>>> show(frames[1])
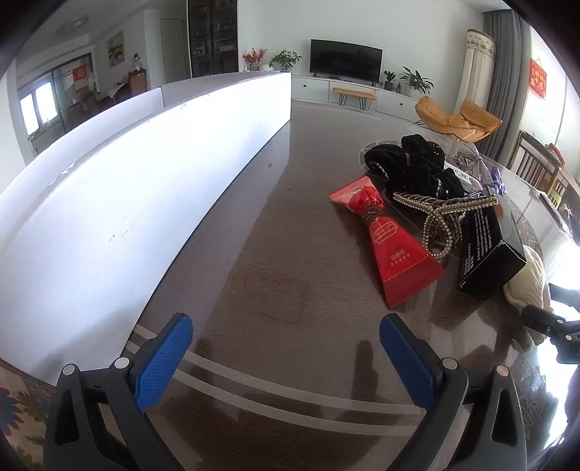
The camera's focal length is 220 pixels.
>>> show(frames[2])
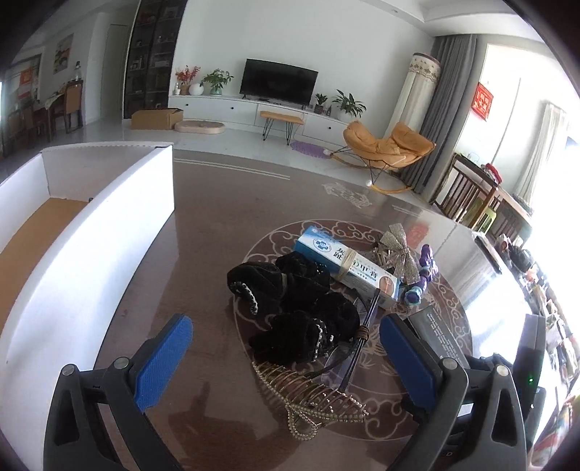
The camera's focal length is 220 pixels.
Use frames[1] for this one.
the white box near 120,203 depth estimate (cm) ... 9.3
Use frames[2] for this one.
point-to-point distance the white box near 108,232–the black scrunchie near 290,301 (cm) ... 16.8
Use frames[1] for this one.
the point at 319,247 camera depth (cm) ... 17.6
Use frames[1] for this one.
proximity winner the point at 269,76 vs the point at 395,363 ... point at 395,363
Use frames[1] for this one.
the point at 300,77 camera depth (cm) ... 211.3
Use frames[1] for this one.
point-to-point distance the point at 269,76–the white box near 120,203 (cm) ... 26.4
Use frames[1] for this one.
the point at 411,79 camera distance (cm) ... 172.7
